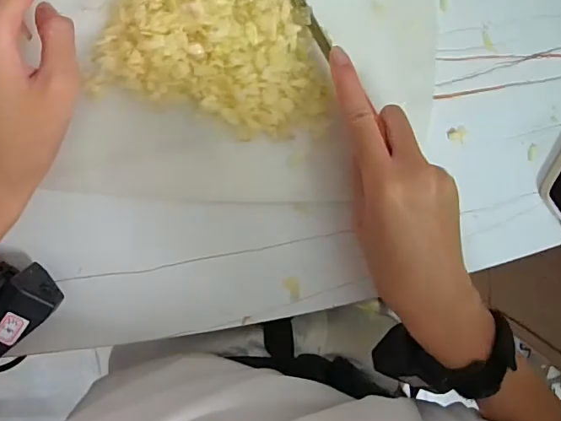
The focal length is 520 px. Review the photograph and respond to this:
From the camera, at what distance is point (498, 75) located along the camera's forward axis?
1.152ft

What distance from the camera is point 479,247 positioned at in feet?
1.23

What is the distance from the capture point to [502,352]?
0.993 ft

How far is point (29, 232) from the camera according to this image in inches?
11.42

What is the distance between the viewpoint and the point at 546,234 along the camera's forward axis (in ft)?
1.28

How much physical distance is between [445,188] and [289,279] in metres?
0.12

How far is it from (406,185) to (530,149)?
17.0cm

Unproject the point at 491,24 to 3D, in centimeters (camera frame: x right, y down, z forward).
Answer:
(16.2, -12.9, 34.1)

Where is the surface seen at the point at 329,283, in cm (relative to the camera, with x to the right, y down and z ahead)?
(3.4, 4.9, 34.9)

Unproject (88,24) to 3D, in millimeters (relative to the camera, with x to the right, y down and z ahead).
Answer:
(-109, -110, 274)

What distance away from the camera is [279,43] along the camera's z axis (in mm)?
291

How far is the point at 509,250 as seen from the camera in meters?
0.39

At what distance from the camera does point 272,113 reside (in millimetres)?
300

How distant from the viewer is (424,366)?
330 mm

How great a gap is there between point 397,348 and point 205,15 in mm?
244
